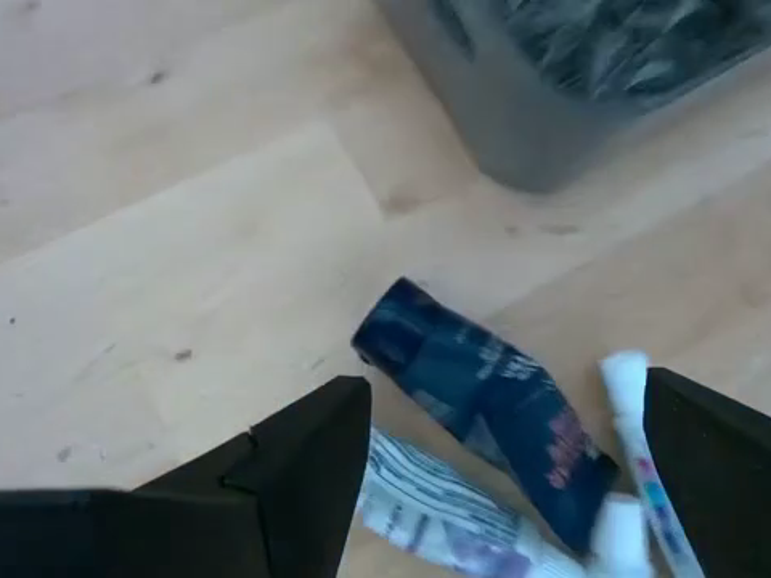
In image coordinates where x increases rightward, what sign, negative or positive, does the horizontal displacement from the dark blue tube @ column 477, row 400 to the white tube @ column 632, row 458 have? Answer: positive
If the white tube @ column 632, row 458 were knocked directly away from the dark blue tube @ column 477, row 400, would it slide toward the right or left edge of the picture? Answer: right
